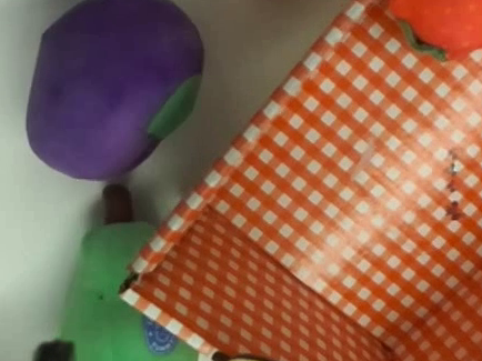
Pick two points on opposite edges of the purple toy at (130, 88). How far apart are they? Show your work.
Actual size ≈ 6.7 cm
Edges: (35, 67), (195, 103)
Apparent size = sqrt((195 - 35)^2 + (103 - 67)^2) = 164 px
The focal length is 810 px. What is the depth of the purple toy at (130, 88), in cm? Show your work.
Distance from the camera = focal length * actual size / apparent size = 810 * 6.7 / 164 = 33.1 cm
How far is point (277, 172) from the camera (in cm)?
38.8
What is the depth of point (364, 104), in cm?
37.8
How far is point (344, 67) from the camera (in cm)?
37.2
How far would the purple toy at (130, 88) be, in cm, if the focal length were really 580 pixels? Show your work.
Distance from the camera = focal length * actual size / apparent size = 580 * 6.7 / 164 = 23.7 cm
